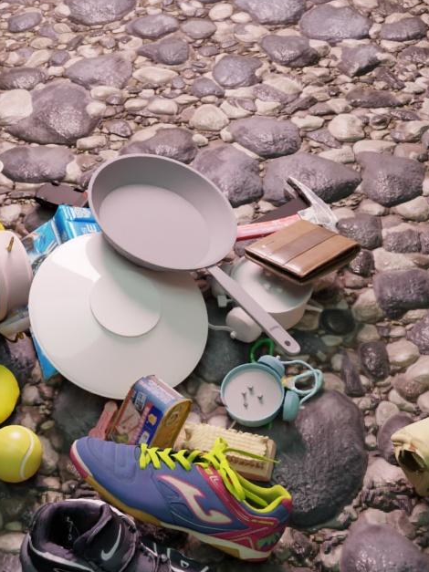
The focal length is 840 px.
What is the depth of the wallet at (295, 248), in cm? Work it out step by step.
Edge pixels: (245, 252), (360, 246)
Real size ≈ 14.9 cm
Size in pixels = √((360 - 245)² + (252 - 246)²) = 115 px
Distance from the camera = focal length × real size / size in pixels = 840 × 14.9 / 115 = 108.8 cm
